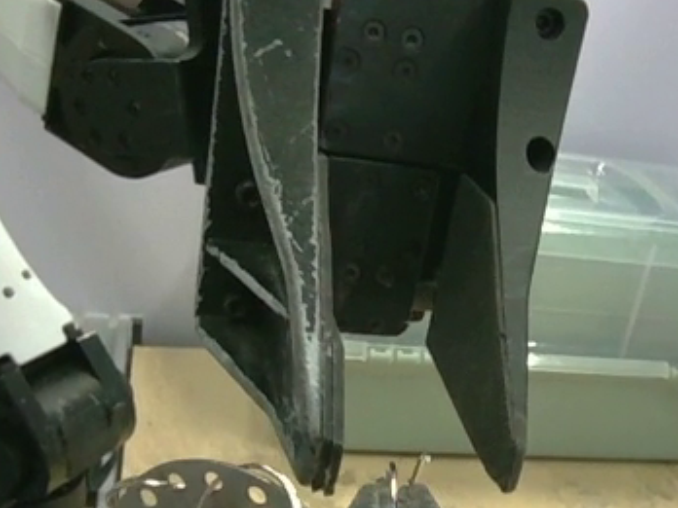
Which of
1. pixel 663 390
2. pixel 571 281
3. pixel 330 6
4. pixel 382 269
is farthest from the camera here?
pixel 663 390

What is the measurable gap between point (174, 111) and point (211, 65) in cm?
2.2

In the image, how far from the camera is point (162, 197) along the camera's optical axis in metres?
0.756

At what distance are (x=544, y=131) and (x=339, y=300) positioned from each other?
72mm

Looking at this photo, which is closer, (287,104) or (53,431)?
(287,104)

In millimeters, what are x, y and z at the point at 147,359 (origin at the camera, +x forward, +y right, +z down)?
(753, -167, 93)

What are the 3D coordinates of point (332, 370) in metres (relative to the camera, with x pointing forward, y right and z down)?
(0.167, -0.001, 0.023)

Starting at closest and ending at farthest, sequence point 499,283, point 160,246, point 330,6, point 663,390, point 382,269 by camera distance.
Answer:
point 499,283, point 330,6, point 382,269, point 663,390, point 160,246

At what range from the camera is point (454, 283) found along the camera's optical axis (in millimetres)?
213

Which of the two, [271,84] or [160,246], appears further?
[160,246]

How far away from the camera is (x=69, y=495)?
0.488 meters

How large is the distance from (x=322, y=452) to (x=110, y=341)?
2.089ft

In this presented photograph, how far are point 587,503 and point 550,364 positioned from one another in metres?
0.127

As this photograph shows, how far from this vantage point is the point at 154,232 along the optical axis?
76.9 cm

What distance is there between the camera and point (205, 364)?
29.73 inches

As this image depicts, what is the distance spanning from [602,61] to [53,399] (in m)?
0.552

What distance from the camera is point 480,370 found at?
0.617ft

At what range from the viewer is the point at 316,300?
17.4 cm

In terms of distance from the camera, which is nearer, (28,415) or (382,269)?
(382,269)

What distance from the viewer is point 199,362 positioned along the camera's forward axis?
2.489ft

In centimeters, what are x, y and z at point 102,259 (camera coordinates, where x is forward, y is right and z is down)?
(77.4, -20.9, 0.7)

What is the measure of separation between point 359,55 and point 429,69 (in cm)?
1.8

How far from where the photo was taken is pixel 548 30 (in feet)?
0.689
